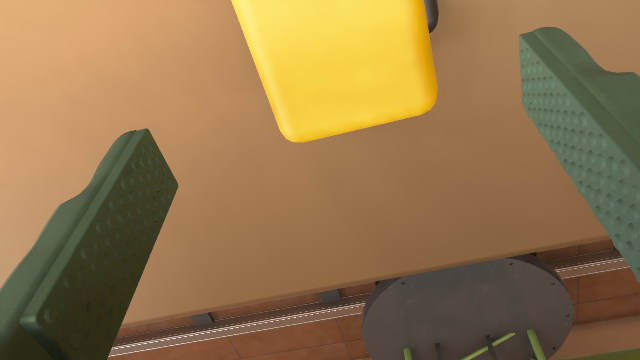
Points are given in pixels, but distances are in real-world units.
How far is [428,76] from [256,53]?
0.058m

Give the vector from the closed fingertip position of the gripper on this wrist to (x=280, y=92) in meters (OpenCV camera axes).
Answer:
(-0.017, -0.012, 0.030)

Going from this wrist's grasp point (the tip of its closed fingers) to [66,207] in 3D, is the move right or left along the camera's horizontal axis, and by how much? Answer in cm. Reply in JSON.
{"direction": "left", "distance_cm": 6.3}

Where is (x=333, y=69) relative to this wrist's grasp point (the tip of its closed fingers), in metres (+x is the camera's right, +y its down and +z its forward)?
(0.001, -0.019, 0.024)

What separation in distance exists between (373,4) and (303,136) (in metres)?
0.053

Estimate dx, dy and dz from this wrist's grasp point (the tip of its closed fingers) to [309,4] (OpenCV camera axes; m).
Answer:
(-0.007, -0.037, 0.012)

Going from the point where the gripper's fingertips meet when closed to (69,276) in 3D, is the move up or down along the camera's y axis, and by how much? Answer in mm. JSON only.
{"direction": "down", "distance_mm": 37}

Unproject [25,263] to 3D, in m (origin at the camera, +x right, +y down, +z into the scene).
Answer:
(-0.061, 0.017, 0.105)

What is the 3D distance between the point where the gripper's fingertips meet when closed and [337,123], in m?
0.036

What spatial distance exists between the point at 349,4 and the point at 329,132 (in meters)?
0.046

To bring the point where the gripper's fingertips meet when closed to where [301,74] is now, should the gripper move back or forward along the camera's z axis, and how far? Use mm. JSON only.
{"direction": "forward", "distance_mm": 26}

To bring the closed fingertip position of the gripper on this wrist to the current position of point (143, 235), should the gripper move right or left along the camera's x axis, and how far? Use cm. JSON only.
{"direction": "left", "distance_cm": 4.9}

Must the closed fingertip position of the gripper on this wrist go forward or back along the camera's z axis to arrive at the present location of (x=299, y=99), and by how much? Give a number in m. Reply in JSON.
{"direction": "forward", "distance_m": 0.031}

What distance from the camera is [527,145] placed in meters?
0.260

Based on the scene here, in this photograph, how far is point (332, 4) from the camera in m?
0.157

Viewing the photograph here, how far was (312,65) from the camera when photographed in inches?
6.65

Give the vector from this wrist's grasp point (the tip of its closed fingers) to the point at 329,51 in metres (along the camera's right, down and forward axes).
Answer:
(0.000, -0.024, 0.021)

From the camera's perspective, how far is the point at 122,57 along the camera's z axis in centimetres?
23.7

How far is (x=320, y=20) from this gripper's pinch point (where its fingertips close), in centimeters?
3.6

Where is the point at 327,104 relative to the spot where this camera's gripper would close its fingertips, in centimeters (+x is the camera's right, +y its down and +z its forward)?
(-0.1, -0.9, 3.2)
